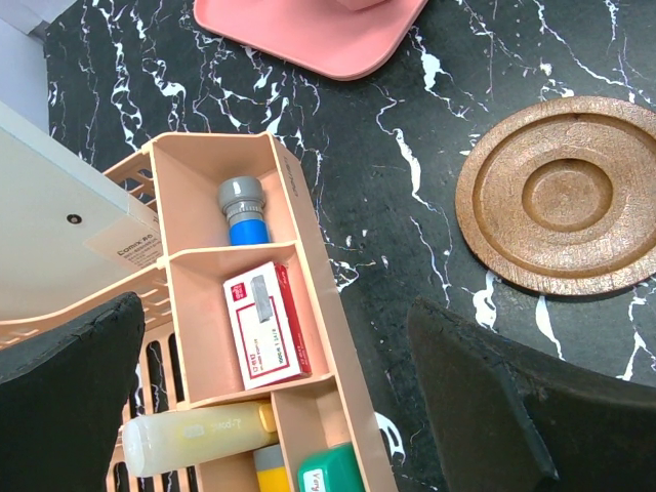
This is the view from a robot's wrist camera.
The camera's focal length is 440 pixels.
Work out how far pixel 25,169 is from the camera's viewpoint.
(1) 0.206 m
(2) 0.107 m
1
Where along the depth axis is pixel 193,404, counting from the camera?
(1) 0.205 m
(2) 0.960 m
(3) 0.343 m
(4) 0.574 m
1
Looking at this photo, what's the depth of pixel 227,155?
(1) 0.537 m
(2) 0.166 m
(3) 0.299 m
3
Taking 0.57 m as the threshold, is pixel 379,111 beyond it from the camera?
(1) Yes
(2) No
2
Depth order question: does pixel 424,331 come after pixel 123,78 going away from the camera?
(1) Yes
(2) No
2
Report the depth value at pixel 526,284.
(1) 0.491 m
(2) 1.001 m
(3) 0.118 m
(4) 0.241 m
4
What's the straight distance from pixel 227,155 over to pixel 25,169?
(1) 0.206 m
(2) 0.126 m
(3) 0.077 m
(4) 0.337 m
2
